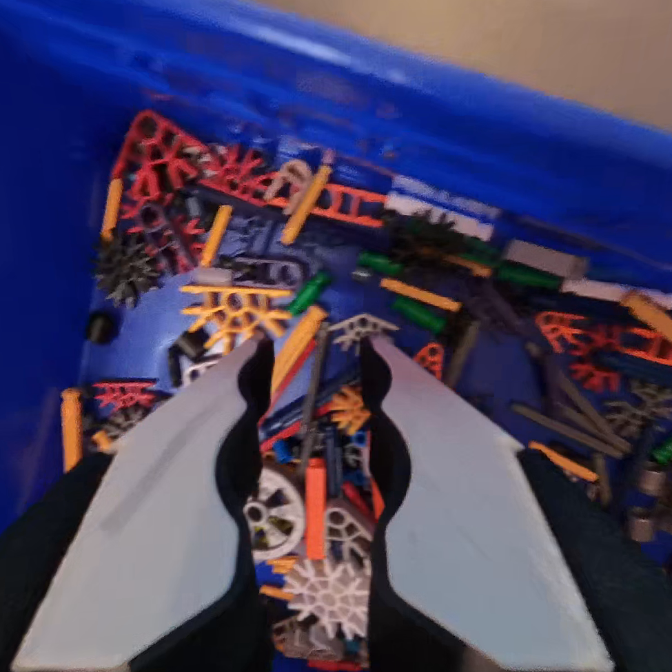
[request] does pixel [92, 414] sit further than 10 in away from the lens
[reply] no
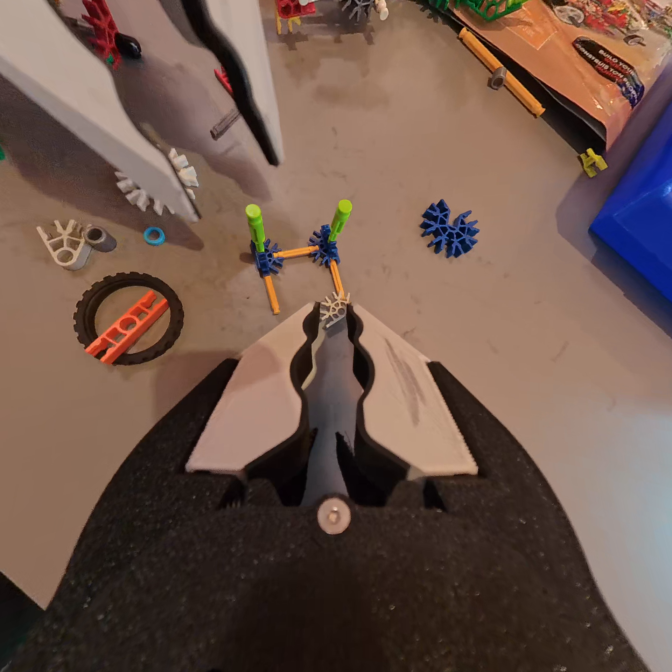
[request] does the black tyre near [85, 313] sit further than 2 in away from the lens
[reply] yes
